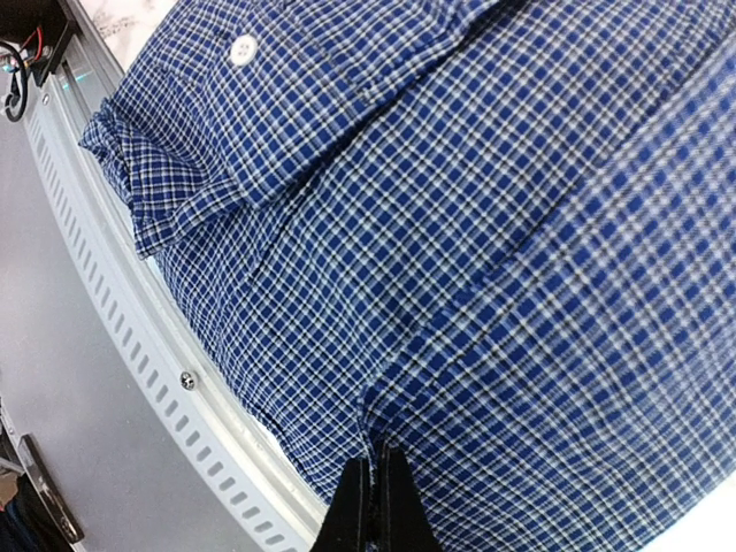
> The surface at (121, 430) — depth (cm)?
About 23.2cm.
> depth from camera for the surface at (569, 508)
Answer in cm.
About 11.4cm.
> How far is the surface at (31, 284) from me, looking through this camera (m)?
About 0.277m.
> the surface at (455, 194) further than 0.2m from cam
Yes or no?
No.
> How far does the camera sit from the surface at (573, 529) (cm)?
About 11.4cm.
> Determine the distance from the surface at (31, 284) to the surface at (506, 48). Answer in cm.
About 39.5cm.
